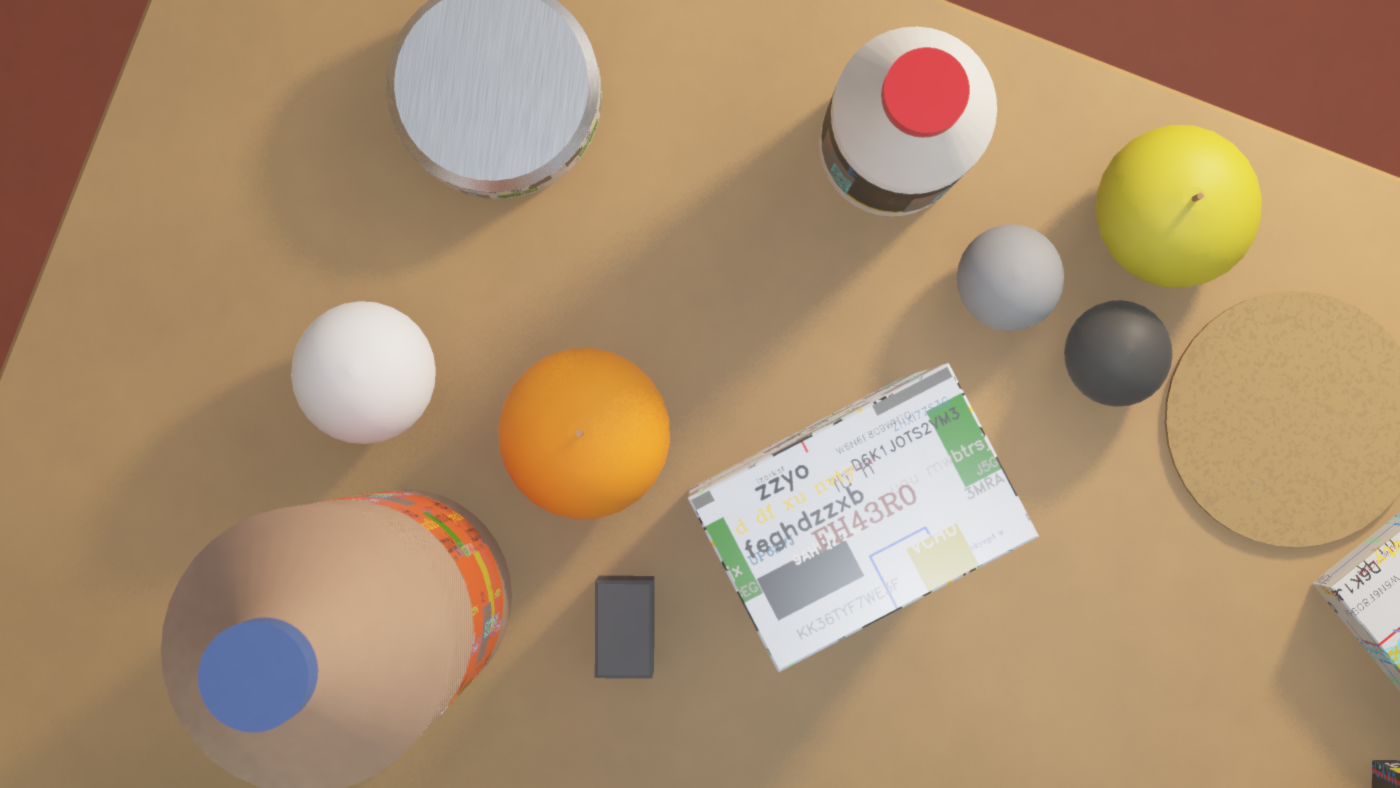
The true width of the ball at column 1010, row 277 is 4.2 cm.
From the block at column 624, row 627 to the ball at column 1010, row 277 it is 20.5 cm.
In reality, the block at column 624, row 627 is 2.3 cm wide.
Of the block at column 624, row 627 and the box at column 861, row 514, the object with the longer maximum extent is the box.
The breadth of the box at column 861, row 514 is about 6.8 cm.
Judging by eye, the ball at column 1010, row 277 is 88.0 cm from the camera.
Checking the box at column 861, row 514 against the block at column 624, row 627, the one with less depth is the box.
